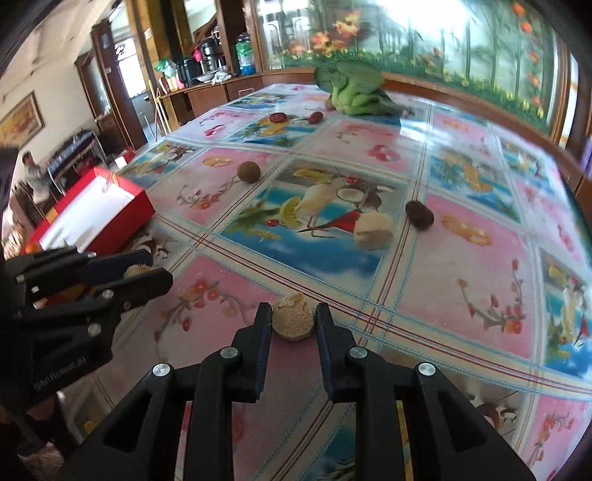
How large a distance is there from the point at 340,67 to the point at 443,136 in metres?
0.20

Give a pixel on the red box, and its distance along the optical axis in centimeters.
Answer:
[111, 221], 15.8 centimeters

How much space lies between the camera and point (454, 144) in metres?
0.25

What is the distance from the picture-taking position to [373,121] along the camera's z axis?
1.004 ft

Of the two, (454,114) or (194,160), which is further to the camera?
(454,114)

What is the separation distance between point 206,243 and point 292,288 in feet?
0.27

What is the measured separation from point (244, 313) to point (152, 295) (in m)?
0.06

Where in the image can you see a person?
[33,173]

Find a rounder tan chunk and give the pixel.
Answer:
[294,322]

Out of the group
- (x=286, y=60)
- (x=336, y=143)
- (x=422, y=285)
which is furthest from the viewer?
(x=286, y=60)

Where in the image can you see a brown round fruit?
[248, 171]

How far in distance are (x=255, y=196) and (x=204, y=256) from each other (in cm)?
7.5

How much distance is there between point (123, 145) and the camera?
8.375 feet

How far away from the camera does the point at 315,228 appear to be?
172 millimetres

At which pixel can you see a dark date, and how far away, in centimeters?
(418, 214), 15.3 centimeters

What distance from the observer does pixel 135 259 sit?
0.13 m

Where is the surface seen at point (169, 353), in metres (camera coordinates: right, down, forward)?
(-0.078, 0.065, 0.118)

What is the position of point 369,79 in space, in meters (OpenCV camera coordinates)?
(0.120, -0.271, 0.273)

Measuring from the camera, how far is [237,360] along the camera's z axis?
7.3cm

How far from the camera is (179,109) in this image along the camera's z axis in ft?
5.17

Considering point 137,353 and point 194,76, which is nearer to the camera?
point 137,353

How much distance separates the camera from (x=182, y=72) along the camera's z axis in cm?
110.4
